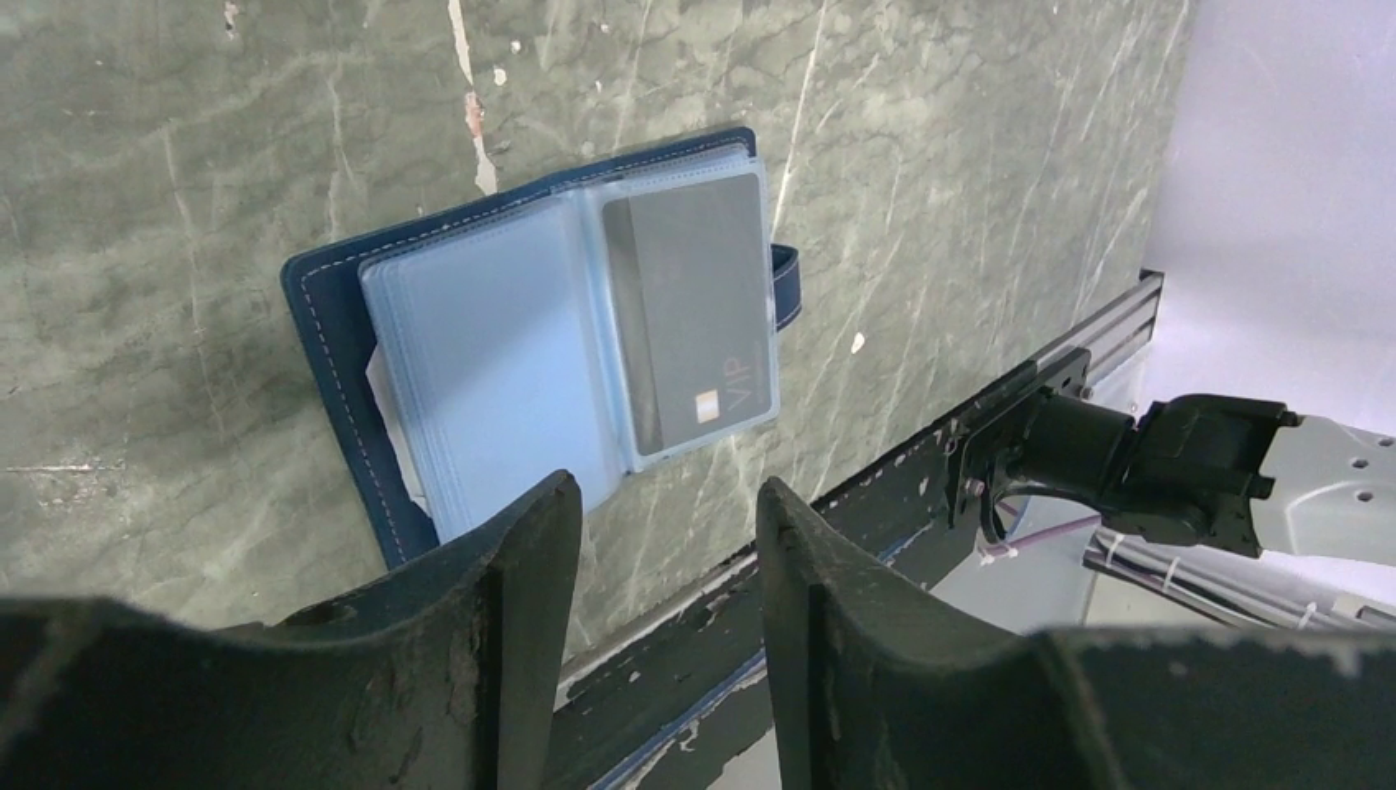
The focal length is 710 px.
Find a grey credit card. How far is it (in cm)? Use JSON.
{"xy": [685, 234], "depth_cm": 21.8}
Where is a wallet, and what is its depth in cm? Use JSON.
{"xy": [565, 311], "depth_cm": 19.8}
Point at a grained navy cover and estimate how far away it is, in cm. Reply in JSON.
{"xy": [316, 272], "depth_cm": 16.1}
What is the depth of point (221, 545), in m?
0.166
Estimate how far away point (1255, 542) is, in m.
0.380
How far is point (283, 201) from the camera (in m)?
0.155
